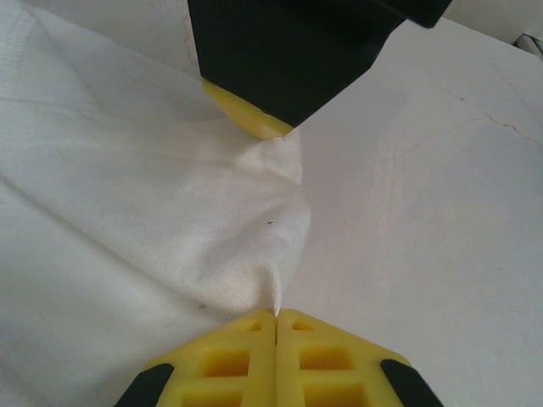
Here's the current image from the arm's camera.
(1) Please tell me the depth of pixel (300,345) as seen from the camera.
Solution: 7.1 centimetres.
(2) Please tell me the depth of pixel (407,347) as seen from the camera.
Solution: 11.2 centimetres.
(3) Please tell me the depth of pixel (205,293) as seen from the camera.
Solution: 9.8 centimetres.
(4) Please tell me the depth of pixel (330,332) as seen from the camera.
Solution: 7.6 centimetres.
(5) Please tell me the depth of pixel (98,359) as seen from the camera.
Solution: 8.6 centimetres.
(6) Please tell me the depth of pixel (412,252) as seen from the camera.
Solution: 14.0 centimetres.
